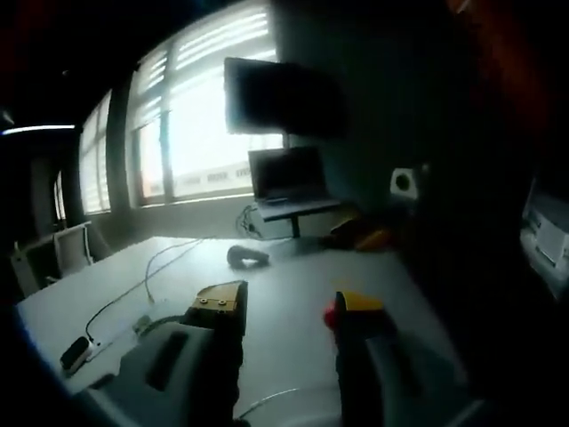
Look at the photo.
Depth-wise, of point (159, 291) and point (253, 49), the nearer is point (159, 291).
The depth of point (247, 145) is 125 cm.
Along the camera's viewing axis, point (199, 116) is 127 cm out.
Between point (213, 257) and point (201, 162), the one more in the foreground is point (213, 257).
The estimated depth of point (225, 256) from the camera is 61 cm.
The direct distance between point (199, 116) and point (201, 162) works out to 39 cm.
